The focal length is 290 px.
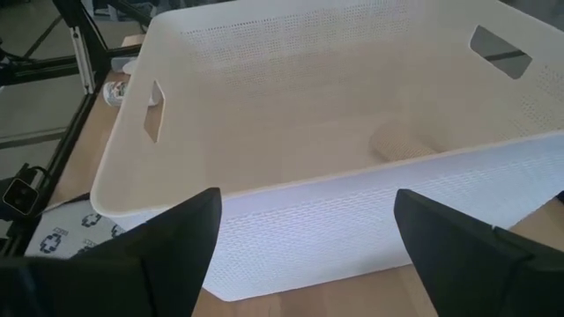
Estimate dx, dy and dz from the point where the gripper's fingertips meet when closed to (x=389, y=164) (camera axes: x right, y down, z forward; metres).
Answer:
(0.052, -0.015, 0.053)

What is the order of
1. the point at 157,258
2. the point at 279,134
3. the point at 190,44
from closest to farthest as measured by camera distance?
the point at 157,258 < the point at 190,44 < the point at 279,134

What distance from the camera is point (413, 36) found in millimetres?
413

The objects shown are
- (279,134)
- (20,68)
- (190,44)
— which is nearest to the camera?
(190,44)

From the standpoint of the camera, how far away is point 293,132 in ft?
1.599

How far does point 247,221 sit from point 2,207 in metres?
0.408

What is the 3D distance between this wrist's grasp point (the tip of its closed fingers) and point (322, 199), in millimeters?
68

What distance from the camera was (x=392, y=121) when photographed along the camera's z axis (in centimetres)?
46.8

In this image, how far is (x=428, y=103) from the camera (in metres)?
0.427

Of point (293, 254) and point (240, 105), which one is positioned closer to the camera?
point (293, 254)

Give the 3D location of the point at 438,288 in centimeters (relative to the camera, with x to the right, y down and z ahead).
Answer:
(4.6, 3.8, 8.1)

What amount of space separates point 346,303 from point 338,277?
2.7 cm

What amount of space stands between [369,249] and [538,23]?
0.857ft

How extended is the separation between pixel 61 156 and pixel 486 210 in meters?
0.630

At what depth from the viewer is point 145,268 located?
0.061m

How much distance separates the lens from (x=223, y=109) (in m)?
0.461

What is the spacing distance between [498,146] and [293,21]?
0.994 feet

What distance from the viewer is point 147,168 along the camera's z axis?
22.5 cm

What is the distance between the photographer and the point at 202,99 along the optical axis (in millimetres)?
427

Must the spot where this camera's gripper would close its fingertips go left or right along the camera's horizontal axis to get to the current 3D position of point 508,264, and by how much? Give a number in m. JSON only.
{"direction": "right", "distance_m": 0.038}

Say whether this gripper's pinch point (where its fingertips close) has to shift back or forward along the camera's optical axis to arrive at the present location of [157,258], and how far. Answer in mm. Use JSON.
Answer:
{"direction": "back", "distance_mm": 43}

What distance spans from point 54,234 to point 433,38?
56.7 cm

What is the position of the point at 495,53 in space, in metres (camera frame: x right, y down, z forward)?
(0.250, -0.121, 0.324)

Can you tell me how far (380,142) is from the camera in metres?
0.413

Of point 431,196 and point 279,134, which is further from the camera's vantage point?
point 279,134

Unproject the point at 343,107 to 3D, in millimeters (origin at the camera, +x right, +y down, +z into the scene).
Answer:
(109, -86, 487)

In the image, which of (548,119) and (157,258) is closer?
(157,258)
